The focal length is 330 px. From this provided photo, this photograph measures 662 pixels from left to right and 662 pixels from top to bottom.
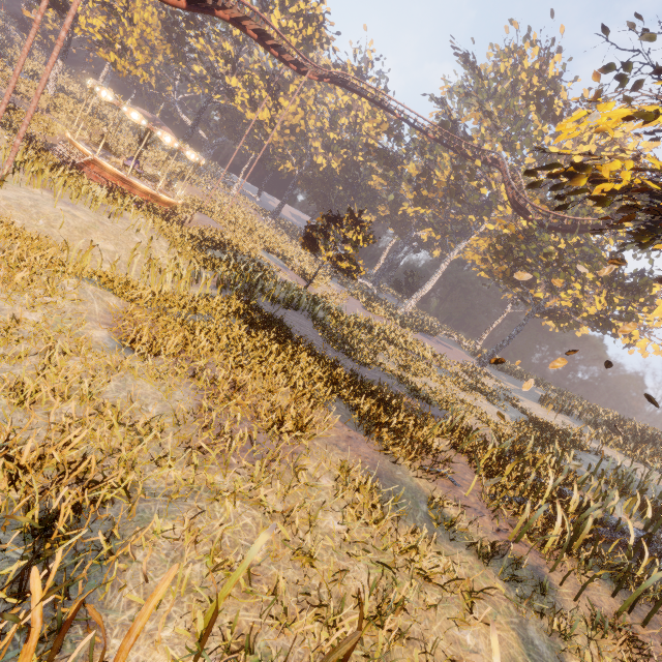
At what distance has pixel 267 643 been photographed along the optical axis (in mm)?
2922

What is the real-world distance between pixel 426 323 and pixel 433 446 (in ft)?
128

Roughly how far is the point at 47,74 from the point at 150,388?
1324cm

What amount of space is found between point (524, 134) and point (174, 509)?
169ft

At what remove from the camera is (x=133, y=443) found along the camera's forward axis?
4352mm

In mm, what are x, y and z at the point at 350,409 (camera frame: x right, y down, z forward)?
(500, 2039, 8641)

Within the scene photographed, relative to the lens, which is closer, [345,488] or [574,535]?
[345,488]

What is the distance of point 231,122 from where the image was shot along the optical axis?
224 ft

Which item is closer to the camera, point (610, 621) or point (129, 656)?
point (129, 656)

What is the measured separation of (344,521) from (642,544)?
7599 millimetres

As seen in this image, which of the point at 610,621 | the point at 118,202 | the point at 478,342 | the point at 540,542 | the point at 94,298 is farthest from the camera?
the point at 478,342

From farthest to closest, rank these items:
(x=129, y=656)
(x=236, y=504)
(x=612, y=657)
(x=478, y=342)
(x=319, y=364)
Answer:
(x=478, y=342)
(x=319, y=364)
(x=612, y=657)
(x=236, y=504)
(x=129, y=656)

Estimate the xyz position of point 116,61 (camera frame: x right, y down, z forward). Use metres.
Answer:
(-23.24, -29.18, 35.84)

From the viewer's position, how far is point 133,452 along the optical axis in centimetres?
430

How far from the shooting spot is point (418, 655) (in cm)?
343

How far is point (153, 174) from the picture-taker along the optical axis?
39.7 metres

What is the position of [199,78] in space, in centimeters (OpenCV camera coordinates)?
(-2093, -4014, 5253)

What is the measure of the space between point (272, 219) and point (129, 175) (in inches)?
2174

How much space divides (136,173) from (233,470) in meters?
27.8

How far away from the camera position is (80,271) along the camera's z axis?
8.62 meters

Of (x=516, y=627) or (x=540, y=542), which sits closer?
(x=516, y=627)

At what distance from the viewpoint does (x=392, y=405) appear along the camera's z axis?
31.2 ft

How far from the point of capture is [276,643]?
9.70 feet
